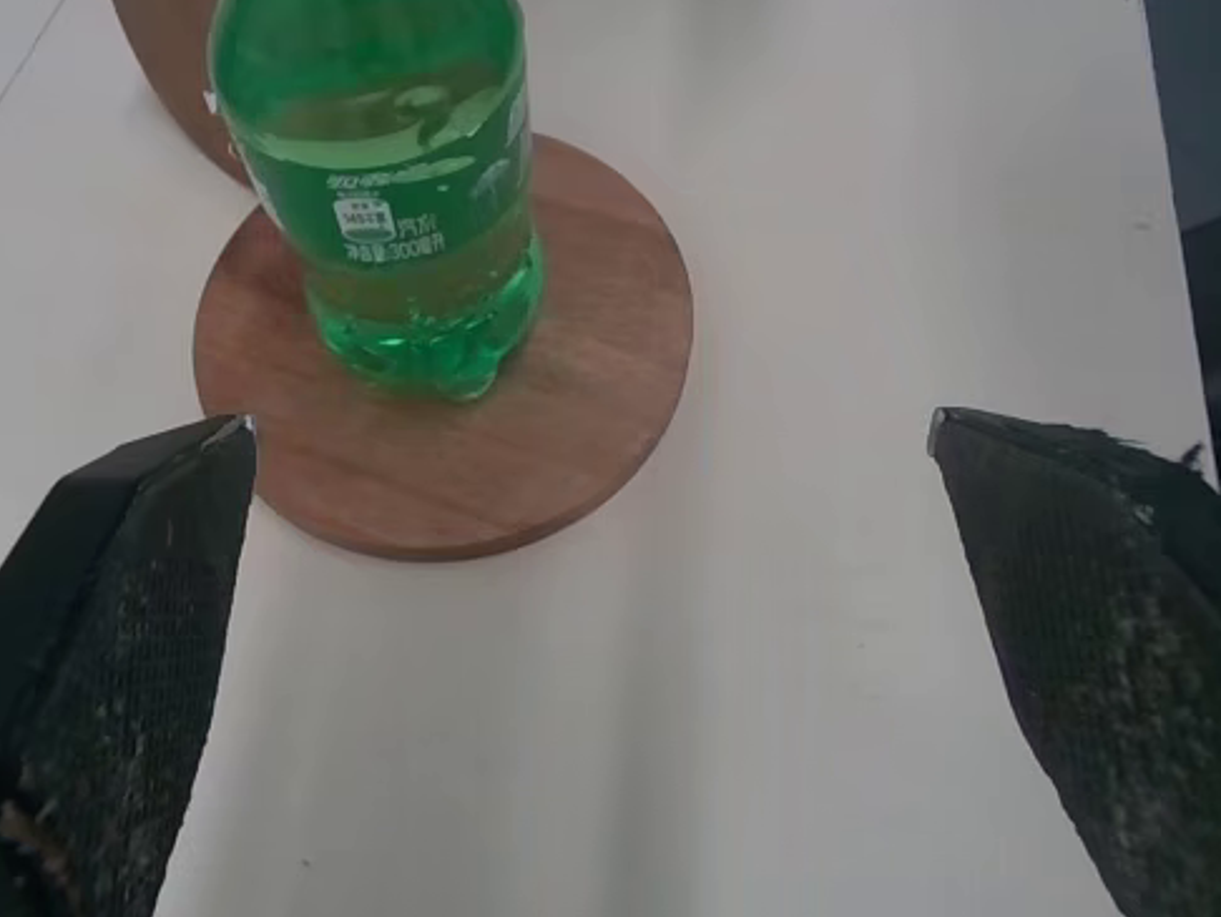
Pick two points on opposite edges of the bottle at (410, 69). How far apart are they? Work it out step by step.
True span ≈ 6.1 cm
Edge pixels: (208, 84), (527, 61)
Span in the image = √((527 − 208)² + (84 − 61)²) = 320 px
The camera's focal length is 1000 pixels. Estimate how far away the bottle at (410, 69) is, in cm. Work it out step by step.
Distance = focal length × true span ÷ span in the image = 1000 × 6.1 ÷ 320 = 19.1 cm
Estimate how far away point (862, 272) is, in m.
0.29
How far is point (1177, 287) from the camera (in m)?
0.28
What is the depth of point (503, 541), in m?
0.25
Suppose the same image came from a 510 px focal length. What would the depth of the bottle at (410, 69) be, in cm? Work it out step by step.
Distance = focal length × true span ÷ span in the image = 510 × 6.1 ÷ 320 = 9.7 cm
